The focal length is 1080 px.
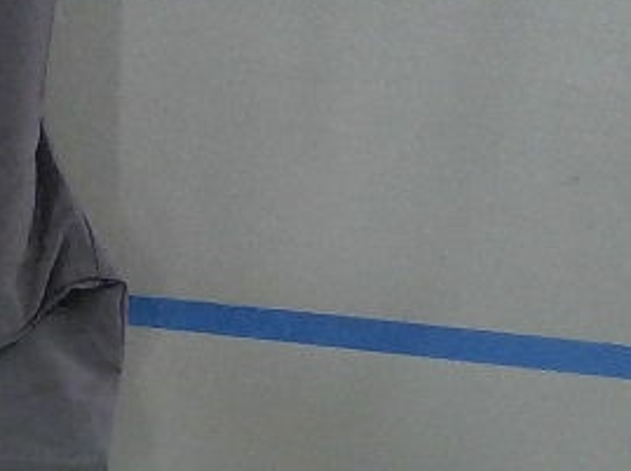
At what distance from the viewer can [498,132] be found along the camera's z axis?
33.1 cm

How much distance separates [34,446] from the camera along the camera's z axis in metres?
0.332

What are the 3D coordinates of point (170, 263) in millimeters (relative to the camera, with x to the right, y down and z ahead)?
(-45, 9, 332)

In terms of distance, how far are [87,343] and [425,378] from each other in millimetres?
103

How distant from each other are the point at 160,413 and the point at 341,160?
0.096 metres

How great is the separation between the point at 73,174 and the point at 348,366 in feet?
0.338

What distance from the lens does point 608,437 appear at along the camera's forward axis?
1.100 ft

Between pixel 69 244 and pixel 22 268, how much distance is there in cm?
1.6

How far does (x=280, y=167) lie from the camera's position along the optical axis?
33.1cm

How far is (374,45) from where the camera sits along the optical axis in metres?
0.329

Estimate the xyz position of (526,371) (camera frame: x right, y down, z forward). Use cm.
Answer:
(6.2, 4.0, 33.4)

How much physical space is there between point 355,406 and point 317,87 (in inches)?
3.83

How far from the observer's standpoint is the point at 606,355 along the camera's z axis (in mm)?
334

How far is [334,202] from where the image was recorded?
331 mm

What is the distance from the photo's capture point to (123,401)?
334 millimetres

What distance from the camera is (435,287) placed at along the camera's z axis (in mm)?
333

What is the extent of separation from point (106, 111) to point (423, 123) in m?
0.096

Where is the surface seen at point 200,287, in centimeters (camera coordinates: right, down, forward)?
(-3.5, 1.6, 33.2)
